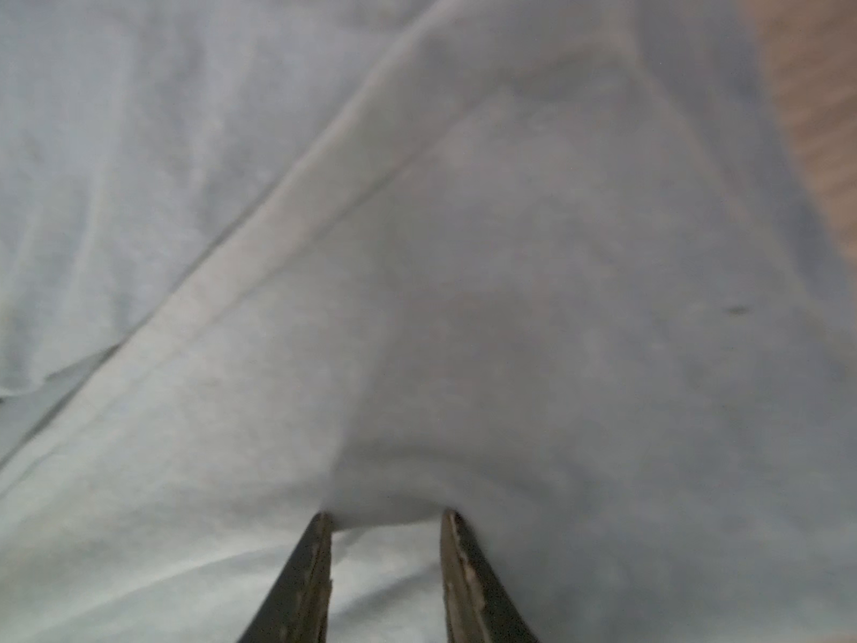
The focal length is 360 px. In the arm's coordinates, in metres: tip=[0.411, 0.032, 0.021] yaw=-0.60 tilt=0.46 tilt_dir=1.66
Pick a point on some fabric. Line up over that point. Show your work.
Fabric: at (520, 313)
Going straight down, the gripper lands at: (394, 513)
Gap right in the picture ≈ 0.032 m
Gap up in the picture ≈ 0.053 m
Picture right, in the arm's axes = (cos(yaw), sin(yaw)) = (cos(-0.60), sin(-0.60)) = (0.825, -0.565)
Picture up, in the arm's axes = (-sin(yaw), cos(yaw)) = (0.565, 0.825)
Move = gap right × picture right + gap up × picture up = 0.032 × (0.825, -0.565) + 0.053 × (0.565, 0.825) = (0.056, 0.026) m
Goal = tip + move = (0.411, 0.032) + (0.056, 0.026) = (0.467, 0.058) m
Distance to move = √(0.056² + 0.026²) = 0.062 m
Lined up before the move (within 0.02 m)? 0.062 ≥ 0.02, so no
